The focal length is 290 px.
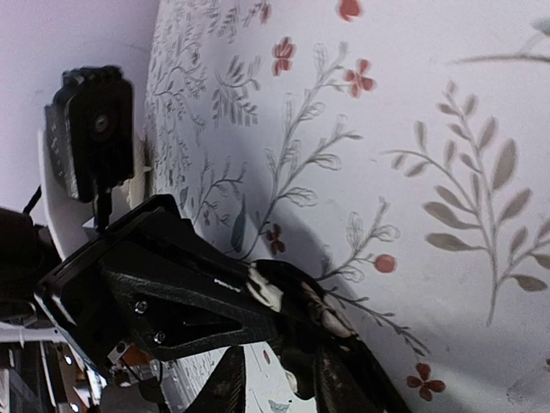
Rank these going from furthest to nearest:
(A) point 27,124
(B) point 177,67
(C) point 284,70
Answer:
(A) point 27,124, (B) point 177,67, (C) point 284,70

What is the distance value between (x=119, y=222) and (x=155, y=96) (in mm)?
273

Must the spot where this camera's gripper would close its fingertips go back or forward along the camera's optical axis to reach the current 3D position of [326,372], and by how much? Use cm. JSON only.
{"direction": "back", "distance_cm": 2.0}

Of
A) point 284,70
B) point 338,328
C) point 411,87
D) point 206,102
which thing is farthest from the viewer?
point 206,102

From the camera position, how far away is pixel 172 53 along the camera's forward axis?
0.28 meters

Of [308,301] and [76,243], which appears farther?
[76,243]

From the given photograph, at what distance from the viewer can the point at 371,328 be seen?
84 mm

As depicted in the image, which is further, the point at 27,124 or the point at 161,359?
the point at 27,124

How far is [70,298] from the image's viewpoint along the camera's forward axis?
97 mm

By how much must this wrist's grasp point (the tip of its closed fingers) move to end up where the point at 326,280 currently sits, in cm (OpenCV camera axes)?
(1.7, -2.5, 0.8)

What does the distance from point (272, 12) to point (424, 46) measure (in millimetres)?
83

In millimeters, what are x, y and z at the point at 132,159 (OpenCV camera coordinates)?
(-66, -20, 122)

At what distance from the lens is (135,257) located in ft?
0.37

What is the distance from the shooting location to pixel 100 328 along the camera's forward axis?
0.12m

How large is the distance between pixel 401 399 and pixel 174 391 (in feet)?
1.82

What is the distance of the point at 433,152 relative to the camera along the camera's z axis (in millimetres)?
65

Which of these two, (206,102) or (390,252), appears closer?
(390,252)

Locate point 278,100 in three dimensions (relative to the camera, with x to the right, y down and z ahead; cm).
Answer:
(0.1, -4.4, 11.9)

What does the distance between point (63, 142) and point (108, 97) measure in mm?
26

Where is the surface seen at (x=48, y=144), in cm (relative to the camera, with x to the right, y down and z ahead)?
(-9.4, -2.5, 9.4)

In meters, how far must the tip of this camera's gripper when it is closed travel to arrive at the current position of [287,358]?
0.009

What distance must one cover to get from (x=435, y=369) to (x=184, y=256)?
0.346ft

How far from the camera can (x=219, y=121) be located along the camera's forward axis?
0.564ft

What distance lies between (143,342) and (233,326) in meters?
0.05

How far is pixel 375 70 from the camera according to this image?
7.6cm

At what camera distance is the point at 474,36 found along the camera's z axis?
5.0 cm

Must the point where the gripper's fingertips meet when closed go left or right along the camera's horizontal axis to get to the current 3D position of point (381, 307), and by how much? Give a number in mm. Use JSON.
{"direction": "right", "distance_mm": 30}
